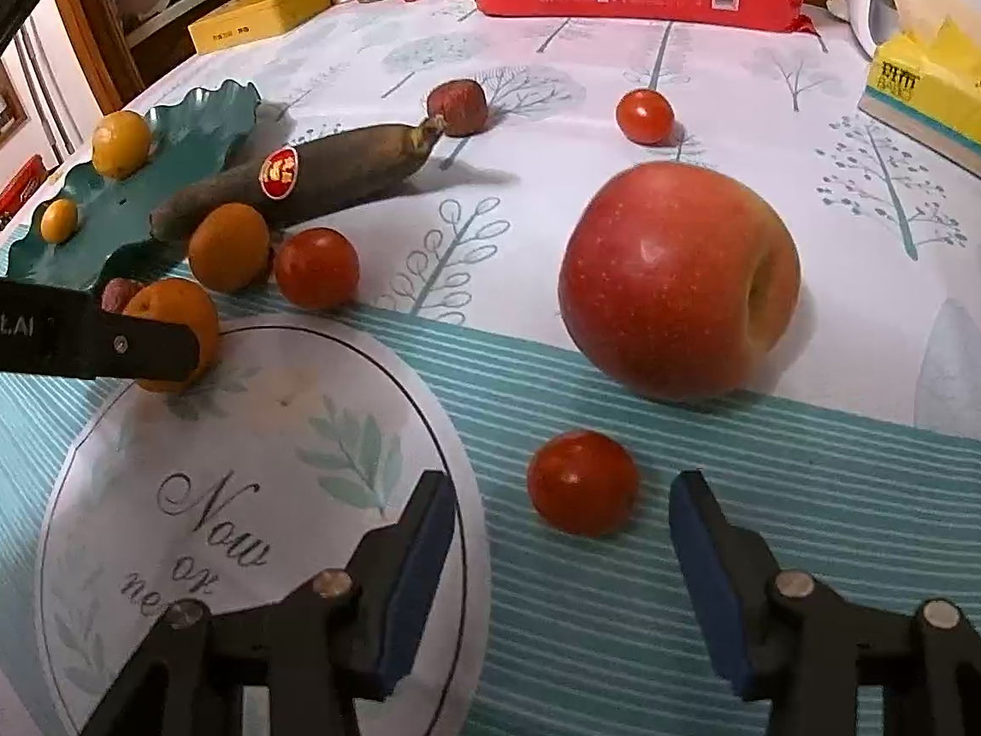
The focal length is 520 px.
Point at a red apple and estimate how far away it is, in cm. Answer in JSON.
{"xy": [680, 276], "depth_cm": 11.7}
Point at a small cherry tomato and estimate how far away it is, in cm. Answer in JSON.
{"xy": [581, 477], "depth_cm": 12.3}
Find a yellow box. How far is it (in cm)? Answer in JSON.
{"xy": [276, 9], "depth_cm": 43.4}
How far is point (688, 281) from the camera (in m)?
0.117
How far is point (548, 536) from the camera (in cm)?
13.6
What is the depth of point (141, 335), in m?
0.117
